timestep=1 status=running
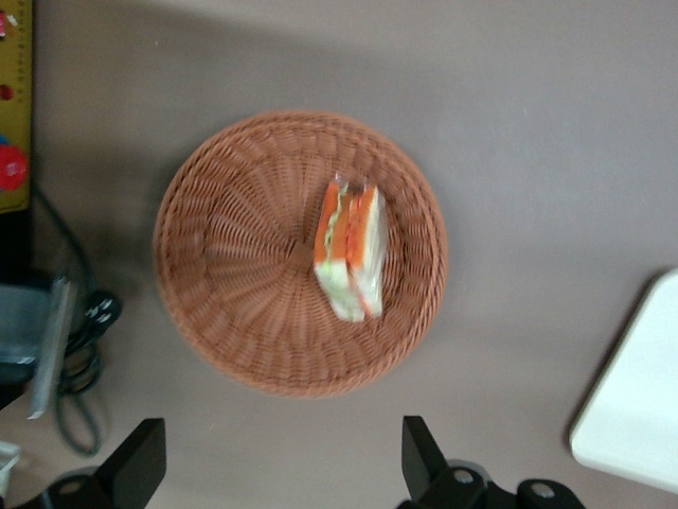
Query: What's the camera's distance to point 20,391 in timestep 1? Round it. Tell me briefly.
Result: The depth of point 20,391 in timestep 1 is 48 cm.
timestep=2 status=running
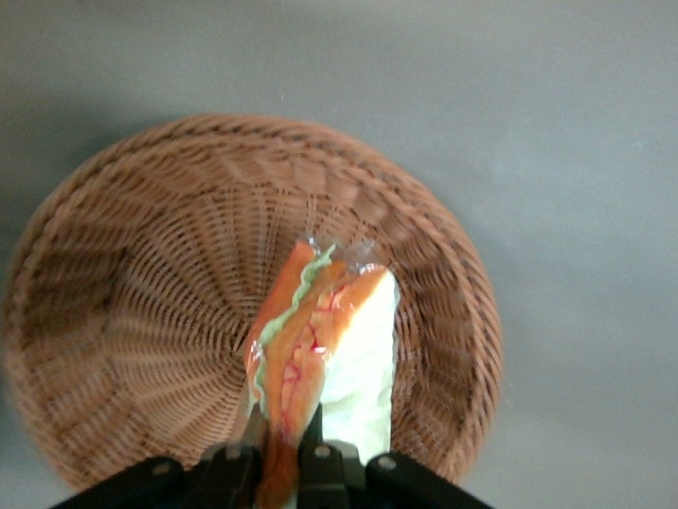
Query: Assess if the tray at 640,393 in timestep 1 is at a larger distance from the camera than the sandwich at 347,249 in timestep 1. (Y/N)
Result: Y.
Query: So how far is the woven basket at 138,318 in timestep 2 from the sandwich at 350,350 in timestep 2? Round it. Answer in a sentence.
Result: The woven basket at 138,318 in timestep 2 and the sandwich at 350,350 in timestep 2 sit about 19 cm from each other.
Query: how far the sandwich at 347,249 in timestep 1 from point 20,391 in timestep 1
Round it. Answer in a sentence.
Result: The estimated distance from point 20,391 in timestep 1 to the sandwich at 347,249 in timestep 1 is 44 cm.
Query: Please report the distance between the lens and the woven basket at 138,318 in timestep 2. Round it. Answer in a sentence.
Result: The range from the camera to the woven basket at 138,318 in timestep 2 is 27 cm.
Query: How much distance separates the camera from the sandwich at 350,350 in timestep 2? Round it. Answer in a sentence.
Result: The distance between the lens and the sandwich at 350,350 in timestep 2 is 15 cm.
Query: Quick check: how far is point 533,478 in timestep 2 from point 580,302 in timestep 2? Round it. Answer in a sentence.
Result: The real-world distance between point 533,478 in timestep 2 and point 580,302 in timestep 2 is approximately 15 cm.
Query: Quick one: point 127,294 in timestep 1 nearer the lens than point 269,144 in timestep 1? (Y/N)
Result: N.
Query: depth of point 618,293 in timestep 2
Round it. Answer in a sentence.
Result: Point 618,293 in timestep 2 has a depth from the camera of 28 cm.
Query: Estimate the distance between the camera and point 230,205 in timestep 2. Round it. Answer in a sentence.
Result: Seen from the camera, point 230,205 in timestep 2 lies at a depth of 25 cm.
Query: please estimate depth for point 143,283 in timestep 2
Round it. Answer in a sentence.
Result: Point 143,283 in timestep 2 appears at a camera distance of 27 cm.
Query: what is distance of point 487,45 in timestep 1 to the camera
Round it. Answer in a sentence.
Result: Measured from the camera, point 487,45 in timestep 1 is 41 cm away.
